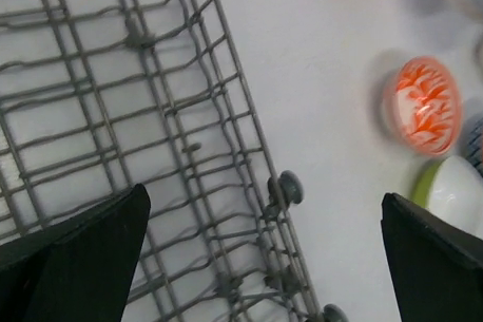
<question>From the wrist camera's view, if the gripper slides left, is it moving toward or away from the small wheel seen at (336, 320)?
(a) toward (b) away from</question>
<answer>(b)</answer>
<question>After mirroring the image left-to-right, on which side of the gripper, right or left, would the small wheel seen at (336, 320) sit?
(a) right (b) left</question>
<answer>(b)</answer>
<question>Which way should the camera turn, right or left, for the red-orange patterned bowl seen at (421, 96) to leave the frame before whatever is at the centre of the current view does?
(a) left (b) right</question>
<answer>(a)</answer>
